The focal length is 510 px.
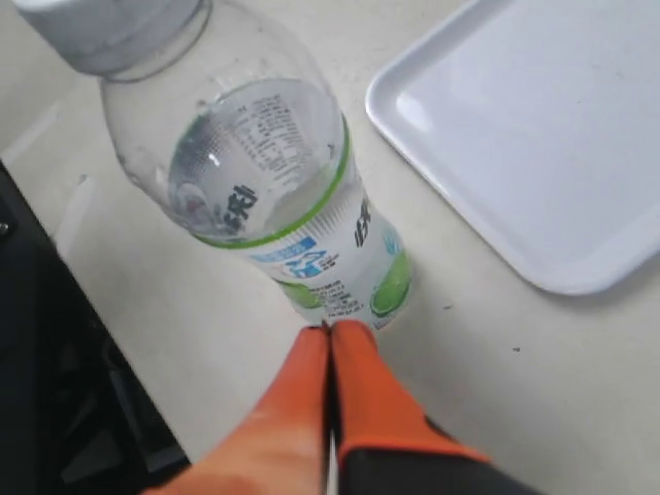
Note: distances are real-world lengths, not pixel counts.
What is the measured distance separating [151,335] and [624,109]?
321 mm

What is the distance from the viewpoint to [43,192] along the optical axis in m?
0.433

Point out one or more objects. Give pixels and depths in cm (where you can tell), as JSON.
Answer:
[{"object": "tray", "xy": [536, 155], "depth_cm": 30.0}, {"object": "water bottle", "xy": [274, 186]}]

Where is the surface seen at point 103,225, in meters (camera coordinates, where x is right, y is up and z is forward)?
(-0.173, 0.001, 0.394)

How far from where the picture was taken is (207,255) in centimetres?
35.0

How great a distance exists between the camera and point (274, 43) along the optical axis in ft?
0.488

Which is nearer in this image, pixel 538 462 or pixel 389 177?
pixel 538 462

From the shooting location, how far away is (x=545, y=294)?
0.268 meters

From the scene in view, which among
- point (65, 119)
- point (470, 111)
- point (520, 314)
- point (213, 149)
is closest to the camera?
point (213, 149)

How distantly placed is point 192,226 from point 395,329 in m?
0.160

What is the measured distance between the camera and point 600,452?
0.232 metres

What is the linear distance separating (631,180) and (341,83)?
0.199 meters

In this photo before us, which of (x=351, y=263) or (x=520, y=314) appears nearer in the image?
(x=351, y=263)

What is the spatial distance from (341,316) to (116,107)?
0.151 m

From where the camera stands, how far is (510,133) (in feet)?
1.021

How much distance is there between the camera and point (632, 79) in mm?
299

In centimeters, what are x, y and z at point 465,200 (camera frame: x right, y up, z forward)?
(8.1, 1.6, 30.0)

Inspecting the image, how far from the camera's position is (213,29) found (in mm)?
131
